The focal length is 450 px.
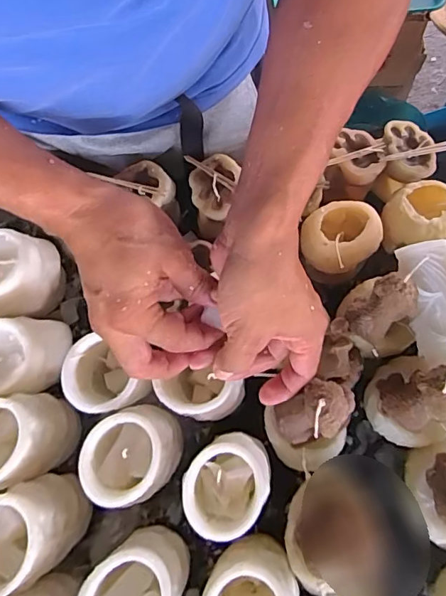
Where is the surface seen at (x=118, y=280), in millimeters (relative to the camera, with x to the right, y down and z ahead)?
(-66, -17, 314)

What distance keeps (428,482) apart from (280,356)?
0.512 ft

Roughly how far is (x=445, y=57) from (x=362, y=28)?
1.31m

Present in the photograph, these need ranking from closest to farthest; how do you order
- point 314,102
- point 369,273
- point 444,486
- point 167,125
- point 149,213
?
point 314,102, point 149,213, point 444,486, point 167,125, point 369,273

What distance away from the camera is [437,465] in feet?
1.28

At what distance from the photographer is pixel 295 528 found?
1.347ft

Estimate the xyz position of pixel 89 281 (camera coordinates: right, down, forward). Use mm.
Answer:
(-87, -17, 325)

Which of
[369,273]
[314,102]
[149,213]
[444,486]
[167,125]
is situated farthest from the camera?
[369,273]

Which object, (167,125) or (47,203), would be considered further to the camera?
(167,125)

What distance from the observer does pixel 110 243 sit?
1.023ft

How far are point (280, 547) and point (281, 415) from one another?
10.9cm

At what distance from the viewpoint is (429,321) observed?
1.250ft

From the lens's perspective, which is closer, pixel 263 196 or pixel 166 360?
pixel 263 196

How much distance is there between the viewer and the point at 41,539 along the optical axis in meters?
0.40

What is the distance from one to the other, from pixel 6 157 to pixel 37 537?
0.861ft

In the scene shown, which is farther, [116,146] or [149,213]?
[116,146]

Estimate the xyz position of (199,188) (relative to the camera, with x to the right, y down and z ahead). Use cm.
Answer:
(-2.3, -11.5, 45.9)

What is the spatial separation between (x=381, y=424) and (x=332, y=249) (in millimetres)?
153

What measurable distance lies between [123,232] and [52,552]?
25.8 centimetres

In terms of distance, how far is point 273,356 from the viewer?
1.233ft

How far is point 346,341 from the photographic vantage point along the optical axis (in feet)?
1.28

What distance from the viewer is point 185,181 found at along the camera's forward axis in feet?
1.59

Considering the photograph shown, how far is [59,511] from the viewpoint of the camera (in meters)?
0.42
